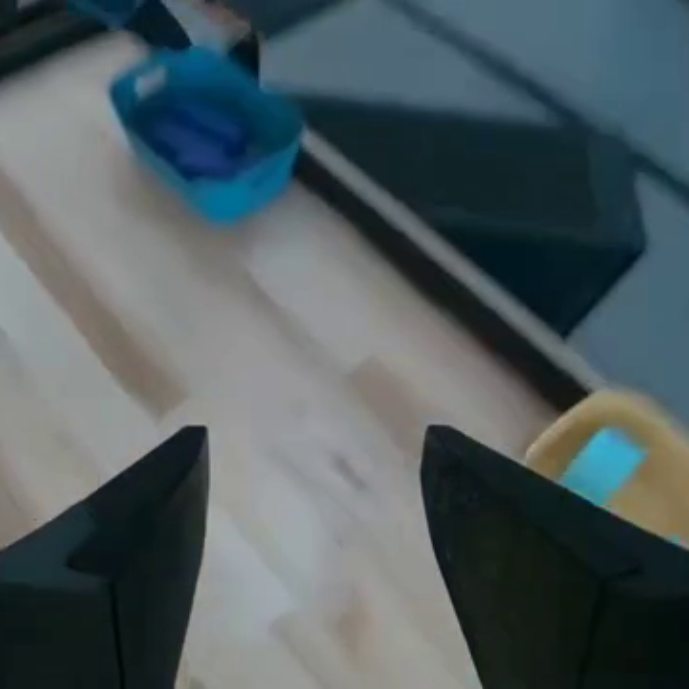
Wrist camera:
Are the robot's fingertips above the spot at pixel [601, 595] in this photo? Yes
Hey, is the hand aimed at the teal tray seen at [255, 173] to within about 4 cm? Yes
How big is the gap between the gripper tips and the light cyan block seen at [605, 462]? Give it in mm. 346 mm
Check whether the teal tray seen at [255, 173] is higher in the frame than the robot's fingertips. Yes
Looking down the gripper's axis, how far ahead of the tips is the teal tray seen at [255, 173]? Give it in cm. 38.3 cm
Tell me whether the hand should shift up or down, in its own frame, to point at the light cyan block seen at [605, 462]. Down
